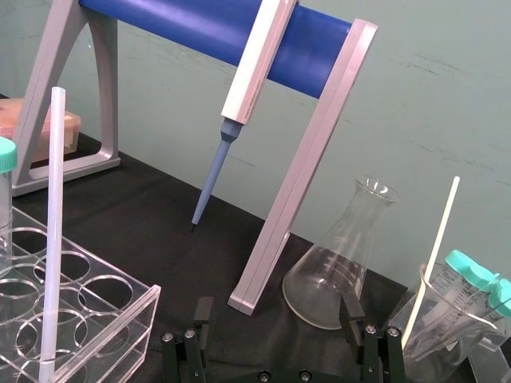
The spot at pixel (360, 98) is 194 mm above the work surface.
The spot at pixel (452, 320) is 81 mm above the work surface.
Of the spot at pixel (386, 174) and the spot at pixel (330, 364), the spot at pixel (330, 364) is lower.
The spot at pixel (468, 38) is 343 mm above the work surface.
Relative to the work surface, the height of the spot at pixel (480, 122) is 230 mm.
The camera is 232 mm above the work surface.
